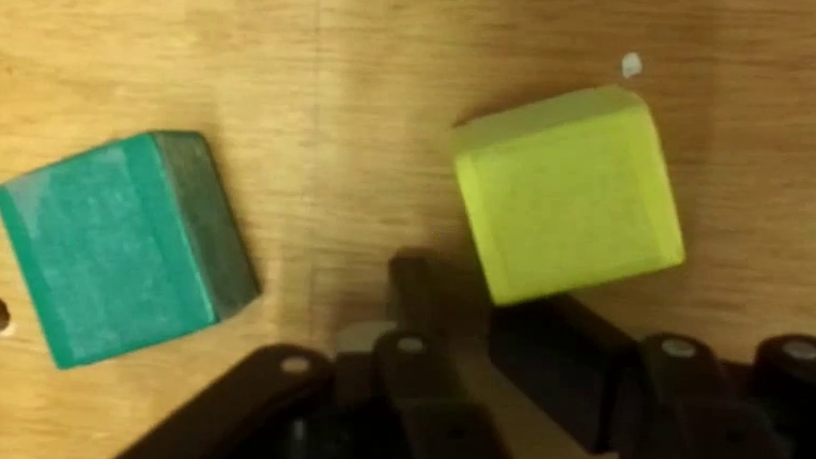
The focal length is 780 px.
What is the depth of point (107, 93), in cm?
17.9
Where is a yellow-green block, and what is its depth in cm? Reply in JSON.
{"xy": [573, 200], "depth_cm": 13.5}
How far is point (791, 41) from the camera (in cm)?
15.3
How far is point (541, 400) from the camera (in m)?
0.148
